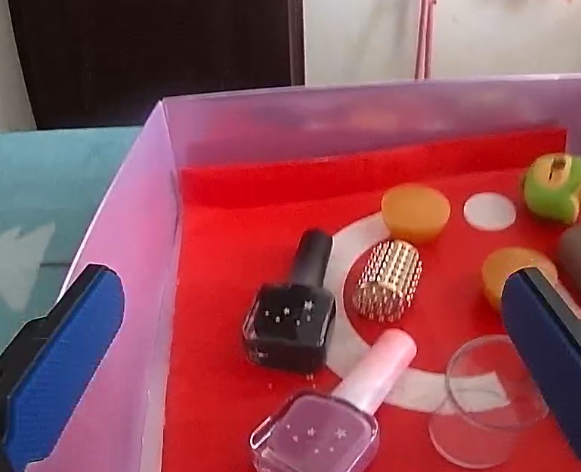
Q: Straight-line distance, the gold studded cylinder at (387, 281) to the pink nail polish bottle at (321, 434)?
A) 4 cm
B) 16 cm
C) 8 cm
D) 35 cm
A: C) 8 cm
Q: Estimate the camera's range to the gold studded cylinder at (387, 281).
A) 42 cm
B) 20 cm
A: B) 20 cm
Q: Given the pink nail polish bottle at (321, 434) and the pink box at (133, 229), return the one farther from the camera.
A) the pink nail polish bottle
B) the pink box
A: B) the pink box
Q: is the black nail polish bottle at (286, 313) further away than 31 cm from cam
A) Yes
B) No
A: B) No
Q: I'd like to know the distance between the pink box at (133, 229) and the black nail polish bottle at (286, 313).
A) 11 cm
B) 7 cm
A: B) 7 cm
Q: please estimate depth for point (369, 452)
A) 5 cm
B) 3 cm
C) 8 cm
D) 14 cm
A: D) 14 cm
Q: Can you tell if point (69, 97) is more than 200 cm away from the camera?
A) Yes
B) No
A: B) No
